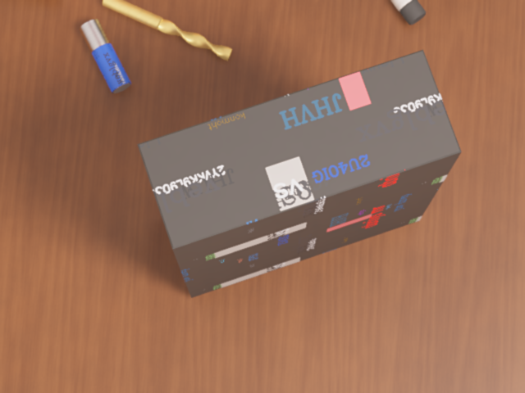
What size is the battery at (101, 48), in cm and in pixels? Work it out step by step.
Actual span ≈ 5.1 cm
Edge pixels: (88, 22), (122, 90)
Span in the image = √((122 − 88)² + (90 − 22)²) = 76 px
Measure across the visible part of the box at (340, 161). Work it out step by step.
Actual span ≈ 15.8 cm
Edge pixels: (163, 221), (451, 125)
Span in the image = √((451 − 163)² + (221 − 125)²) = 304 px
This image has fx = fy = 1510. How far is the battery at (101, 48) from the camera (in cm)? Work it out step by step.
Depth = focal length × actual span ÷ span in the image = 1510 × 5.1 ÷ 76 = 101.3 cm
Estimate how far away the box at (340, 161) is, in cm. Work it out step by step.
Depth = focal length × actual span ÷ span in the image = 1510 × 15.8 ÷ 304 = 78.5 cm
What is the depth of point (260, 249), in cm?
88.0
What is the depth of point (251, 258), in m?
0.90
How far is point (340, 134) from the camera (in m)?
0.79
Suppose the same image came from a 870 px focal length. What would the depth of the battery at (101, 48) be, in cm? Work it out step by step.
Depth = focal length × actual span ÷ span in the image = 870 × 5.1 ÷ 76 = 58.4 cm
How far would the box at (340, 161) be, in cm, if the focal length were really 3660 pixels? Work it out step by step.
Depth = focal length × actual span ÷ span in the image = 3660 × 15.8 ÷ 304 = 190.2 cm
